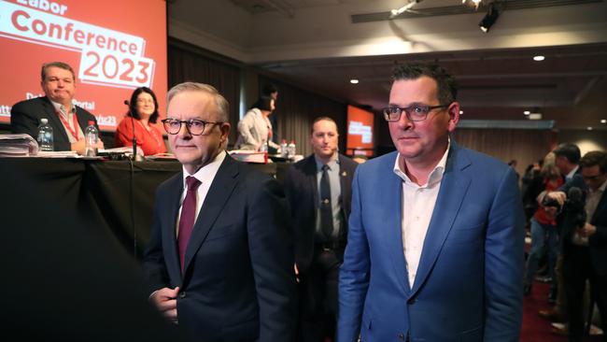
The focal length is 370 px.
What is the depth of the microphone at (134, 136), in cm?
226.8
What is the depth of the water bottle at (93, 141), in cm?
236.5
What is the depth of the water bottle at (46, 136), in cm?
247.5
